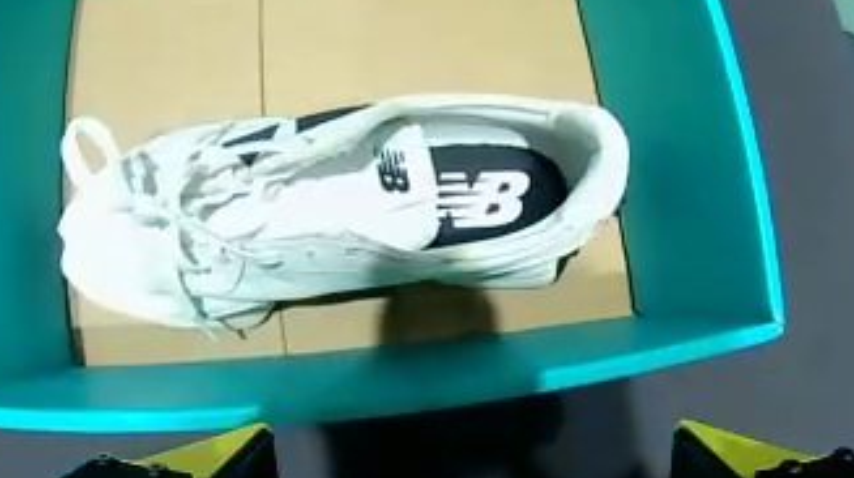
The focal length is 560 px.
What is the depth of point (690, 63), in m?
0.24
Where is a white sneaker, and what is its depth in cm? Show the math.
Location: (205, 228)
Edges: (338, 114), (350, 291)
Size in pixels = √((350 − 338)² + (291 − 114)²) = 177 px
True size ≈ 7.4 cm
Depth = focal length × true size / size in pixels = 560 × 7.4 / 177 = 23.4 cm
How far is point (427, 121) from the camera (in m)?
0.24
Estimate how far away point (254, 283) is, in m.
0.23
